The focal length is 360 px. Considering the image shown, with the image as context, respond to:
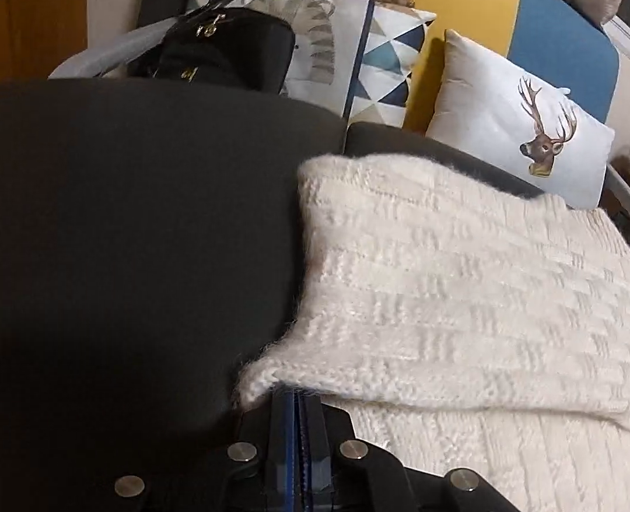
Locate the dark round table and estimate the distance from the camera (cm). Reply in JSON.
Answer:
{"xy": [58, 248], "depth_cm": 14.9}

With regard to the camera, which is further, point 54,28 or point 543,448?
point 54,28

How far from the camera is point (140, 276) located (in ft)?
0.491

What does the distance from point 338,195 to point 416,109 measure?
2.138 feet

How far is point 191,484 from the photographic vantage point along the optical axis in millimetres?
58

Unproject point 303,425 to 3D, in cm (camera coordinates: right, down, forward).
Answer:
(-0.2, 4.4, 8.5)

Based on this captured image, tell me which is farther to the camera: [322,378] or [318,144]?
[318,144]

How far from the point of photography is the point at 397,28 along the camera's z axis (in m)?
0.572

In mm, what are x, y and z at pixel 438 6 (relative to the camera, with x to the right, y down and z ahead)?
(283, -556, 620)

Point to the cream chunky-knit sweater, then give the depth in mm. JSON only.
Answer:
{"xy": [465, 307], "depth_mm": 157}

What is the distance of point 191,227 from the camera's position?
0.177 metres

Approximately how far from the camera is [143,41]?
1.760 ft

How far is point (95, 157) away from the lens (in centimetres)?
20.6

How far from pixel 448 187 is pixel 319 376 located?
0.512 feet

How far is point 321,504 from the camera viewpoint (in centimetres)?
6.0

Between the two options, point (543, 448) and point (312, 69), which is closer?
point (543, 448)

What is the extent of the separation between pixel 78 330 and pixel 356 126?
0.281 m

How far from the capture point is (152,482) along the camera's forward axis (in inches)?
2.34

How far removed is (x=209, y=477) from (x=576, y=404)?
167 mm
